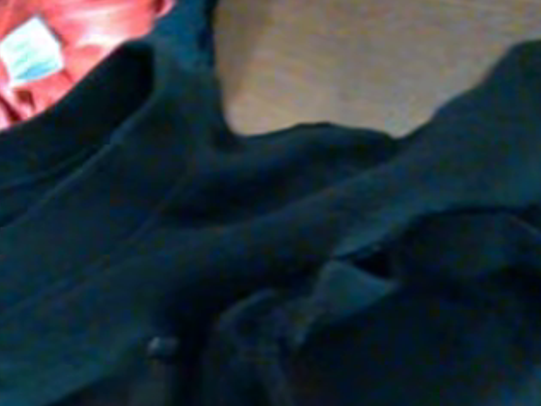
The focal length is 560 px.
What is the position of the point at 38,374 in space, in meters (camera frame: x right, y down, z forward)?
(-0.043, 0.032, 0.098)

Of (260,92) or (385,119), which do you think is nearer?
(385,119)

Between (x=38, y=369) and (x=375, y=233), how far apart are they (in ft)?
0.284

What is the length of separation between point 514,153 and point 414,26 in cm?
11.2

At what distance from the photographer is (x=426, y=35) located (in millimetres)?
274

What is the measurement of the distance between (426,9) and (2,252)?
0.766 ft

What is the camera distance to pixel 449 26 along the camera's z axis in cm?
26.5

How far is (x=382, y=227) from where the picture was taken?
0.146m

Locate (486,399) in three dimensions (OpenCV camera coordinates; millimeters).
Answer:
(59, 54, 156)

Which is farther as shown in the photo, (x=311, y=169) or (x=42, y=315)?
(x=311, y=169)

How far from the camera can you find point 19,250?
0.341ft

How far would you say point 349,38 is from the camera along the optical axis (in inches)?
12.07

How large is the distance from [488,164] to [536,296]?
0.046 meters

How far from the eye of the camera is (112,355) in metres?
0.105

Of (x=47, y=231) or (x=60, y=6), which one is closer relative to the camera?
(x=47, y=231)

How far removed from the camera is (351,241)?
0.140m

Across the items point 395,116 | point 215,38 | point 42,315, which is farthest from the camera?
point 215,38

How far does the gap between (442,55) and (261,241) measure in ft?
0.587

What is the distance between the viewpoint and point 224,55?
38.3 centimetres

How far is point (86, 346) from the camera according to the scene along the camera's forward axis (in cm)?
10.3

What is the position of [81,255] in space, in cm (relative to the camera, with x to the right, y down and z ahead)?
(-4.0, 1.1, 11.3)

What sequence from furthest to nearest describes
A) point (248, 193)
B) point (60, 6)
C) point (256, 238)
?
point (60, 6)
point (248, 193)
point (256, 238)

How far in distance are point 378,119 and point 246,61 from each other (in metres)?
0.112
